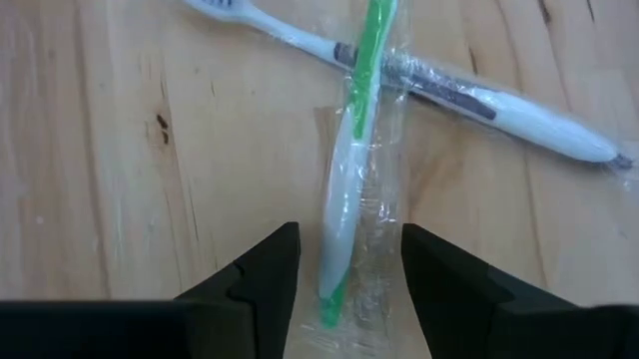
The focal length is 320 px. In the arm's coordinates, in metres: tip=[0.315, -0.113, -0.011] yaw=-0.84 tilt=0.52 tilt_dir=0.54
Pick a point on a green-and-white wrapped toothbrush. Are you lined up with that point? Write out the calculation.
Green-and-white wrapped toothbrush: pixel (349, 179)
Spot straight below the gripper: (349, 235)
Gap right in the picture ≈ 0.000 m
Gap up in the picture ≈ 0.019 m
Picture right, in the arm's axes = (cos(yaw), sin(yaw)) = (cos(-0.84), sin(-0.84)) = (0.667, -0.745)
Picture up, in the arm's axes = (-sin(yaw), cos(yaw)) = (0.745, 0.667)
Move = gap right · picture right + gap up · picture up = 0.000 · (0.667, -0.745) + 0.019 · (0.745, 0.667) = (0.014, 0.013) m
Goal = tip + move = (0.315, -0.113) + (0.014, 0.013) = (0.329, -0.100) m
Length of the move = √(0.014² + 0.013²) = 0.019 m
Lined up (within 0.02 m)? 0.019 < 0.02, so yes
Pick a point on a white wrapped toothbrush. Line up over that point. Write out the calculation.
White wrapped toothbrush: pixel (469, 100)
Spot straight below the gripper: (349, 235)
Gap right in the picture ≈ 0.045 m
Gap up in the picture ≈ 0.051 m
Picture right, in the arm's axes = (cos(yaw), sin(yaw)) = (cos(-0.84), sin(-0.84)) = (0.667, -0.745)
Picture up, in the arm's axes = (-sin(yaw), cos(yaw)) = (0.745, 0.667)
Move = gap right · picture right + gap up · picture up = 0.045 · (0.667, -0.745) + 0.051 · (0.745, 0.667) = (0.068, 0.000) m
Goal = tip + move = (0.315, -0.113) + (0.068, 0.000) = (0.383, -0.113) m
Length of the move = √(0.068² + 0.000²) = 0.068 m
Lined up to begin with (within 0.02 m)? 0.068 ≥ 0.02, so no
